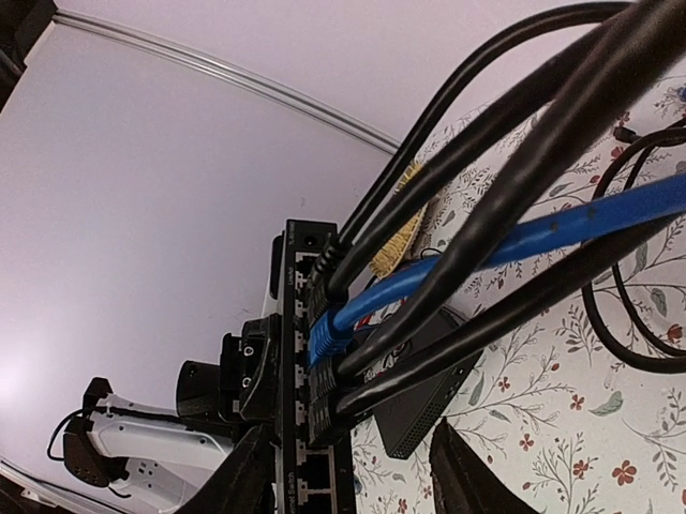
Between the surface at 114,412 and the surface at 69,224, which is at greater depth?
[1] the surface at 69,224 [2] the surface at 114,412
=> 1
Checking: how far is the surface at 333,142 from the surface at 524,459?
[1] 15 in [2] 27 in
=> 2
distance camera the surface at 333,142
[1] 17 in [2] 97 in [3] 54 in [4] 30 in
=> 4
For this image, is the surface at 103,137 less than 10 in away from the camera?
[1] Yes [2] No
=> 2
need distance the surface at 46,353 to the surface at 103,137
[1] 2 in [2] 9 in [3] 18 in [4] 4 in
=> 3
